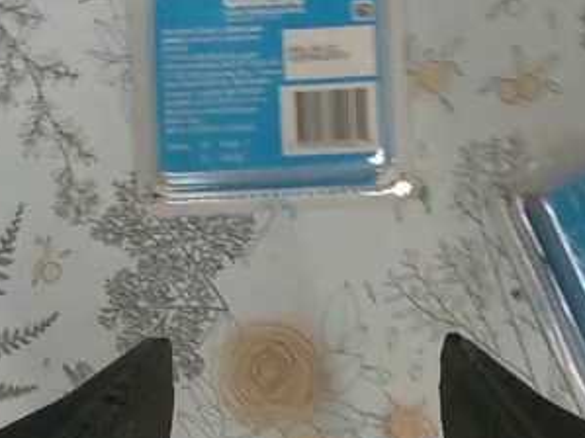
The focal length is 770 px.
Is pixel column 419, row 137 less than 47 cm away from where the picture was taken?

Yes.

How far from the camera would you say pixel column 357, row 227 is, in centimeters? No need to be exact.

Approx. 29 cm.

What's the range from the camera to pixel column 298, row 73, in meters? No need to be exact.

Approx. 0.27 m.

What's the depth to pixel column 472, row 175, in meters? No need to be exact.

Approx. 0.29 m.

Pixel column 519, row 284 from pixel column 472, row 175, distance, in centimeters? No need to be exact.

Approx. 4 cm.

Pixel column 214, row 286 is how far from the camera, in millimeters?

Approx. 288 mm.

